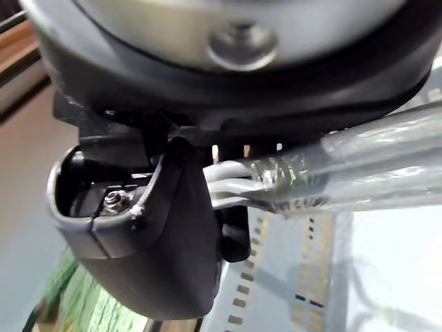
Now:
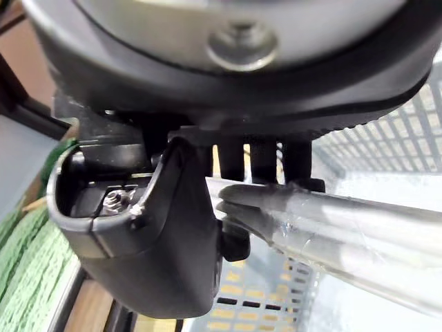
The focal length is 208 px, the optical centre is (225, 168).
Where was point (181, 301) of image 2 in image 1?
on the gripper
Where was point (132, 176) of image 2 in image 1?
moved
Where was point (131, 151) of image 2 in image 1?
moved
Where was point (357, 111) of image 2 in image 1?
on the gripper
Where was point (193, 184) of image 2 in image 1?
on the gripper
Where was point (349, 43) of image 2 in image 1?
on the gripper
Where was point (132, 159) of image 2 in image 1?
moved
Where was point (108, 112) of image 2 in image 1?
on the gripper
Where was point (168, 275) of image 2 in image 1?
on the gripper
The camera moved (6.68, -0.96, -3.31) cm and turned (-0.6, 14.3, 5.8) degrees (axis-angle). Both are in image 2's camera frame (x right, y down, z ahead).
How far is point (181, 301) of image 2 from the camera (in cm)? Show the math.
Same point in image 1: it moves with the camera, so can't triangulate
Depth by eye ≈ 7.0 cm
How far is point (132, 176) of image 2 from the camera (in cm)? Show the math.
Same point in image 1: it moved, so can't triangulate
Depth by eye ≈ 6.6 cm
